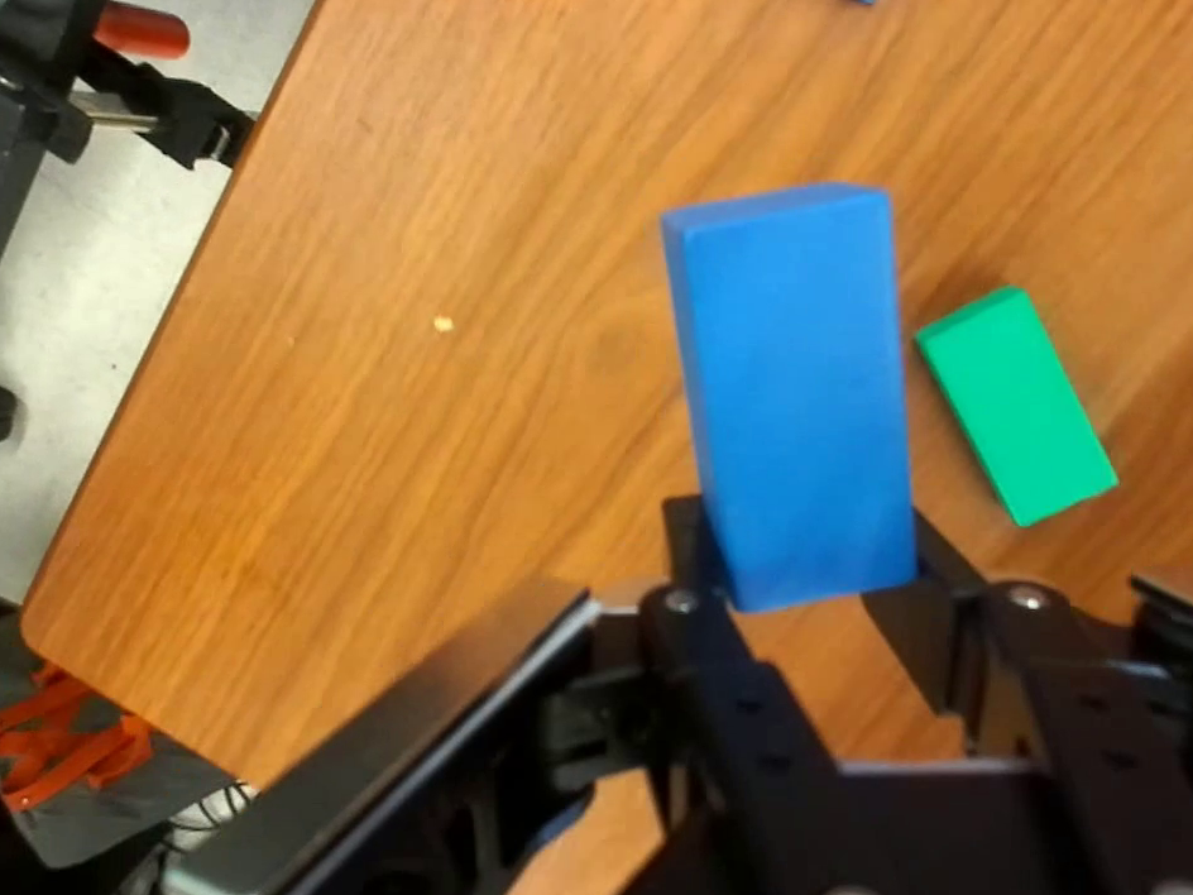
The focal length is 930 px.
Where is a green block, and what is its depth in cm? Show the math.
Pixel: (1017, 411)
Edges: (965, 305), (1065, 508)
Span in the image = √((1065 - 965)² + (508 - 305)²) = 226 px
Actual span ≈ 6.2 cm
Depth = focal length · actual span / span in the image = 930 · 6.2 / 226 = 25.5 cm
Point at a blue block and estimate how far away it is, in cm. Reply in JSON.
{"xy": [803, 392], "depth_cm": 13.8}
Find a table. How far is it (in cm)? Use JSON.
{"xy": [468, 480], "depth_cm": 28.8}
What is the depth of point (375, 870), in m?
0.085
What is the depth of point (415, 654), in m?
0.310
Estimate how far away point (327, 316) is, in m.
0.279
